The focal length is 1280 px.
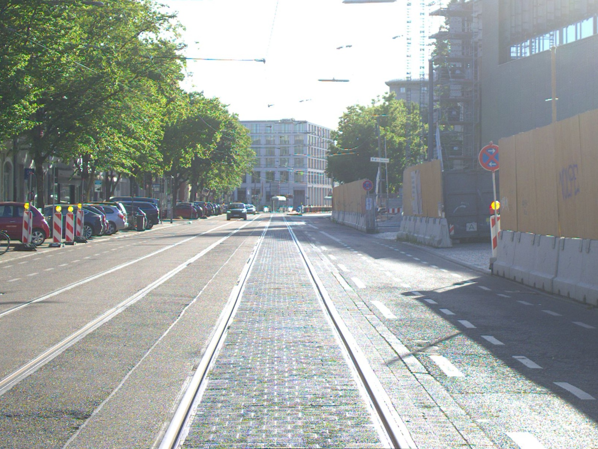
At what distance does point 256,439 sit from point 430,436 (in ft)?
3.80

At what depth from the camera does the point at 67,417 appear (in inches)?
356

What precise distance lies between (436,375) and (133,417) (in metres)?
3.40

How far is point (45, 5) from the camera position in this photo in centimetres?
3754

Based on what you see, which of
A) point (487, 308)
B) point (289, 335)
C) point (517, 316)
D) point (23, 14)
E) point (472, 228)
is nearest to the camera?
point (289, 335)

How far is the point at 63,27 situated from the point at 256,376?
101 ft

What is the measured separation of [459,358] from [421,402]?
2.97m

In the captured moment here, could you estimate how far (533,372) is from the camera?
11732 millimetres

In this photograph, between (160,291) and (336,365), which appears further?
(160,291)

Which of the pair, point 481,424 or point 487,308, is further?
point 487,308

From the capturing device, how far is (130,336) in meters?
14.5

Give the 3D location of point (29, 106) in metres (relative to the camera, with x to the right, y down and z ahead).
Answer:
(-8.52, -3.72, 40.48)

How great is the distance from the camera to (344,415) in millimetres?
9198

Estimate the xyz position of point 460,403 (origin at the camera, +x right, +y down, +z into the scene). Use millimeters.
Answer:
(1236, 1355, 9802)

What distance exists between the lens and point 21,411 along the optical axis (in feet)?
30.3

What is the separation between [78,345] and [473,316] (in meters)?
6.42

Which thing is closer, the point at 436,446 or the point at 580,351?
the point at 436,446

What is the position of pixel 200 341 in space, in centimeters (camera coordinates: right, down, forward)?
(-109, 129, 1424)

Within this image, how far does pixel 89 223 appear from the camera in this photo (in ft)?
166

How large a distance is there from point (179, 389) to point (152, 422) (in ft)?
5.02

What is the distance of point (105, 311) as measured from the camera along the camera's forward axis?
17517 millimetres

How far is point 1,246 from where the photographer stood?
117 ft

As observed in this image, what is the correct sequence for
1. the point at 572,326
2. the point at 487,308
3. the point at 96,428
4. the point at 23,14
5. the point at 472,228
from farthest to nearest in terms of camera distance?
the point at 472,228, the point at 23,14, the point at 487,308, the point at 572,326, the point at 96,428
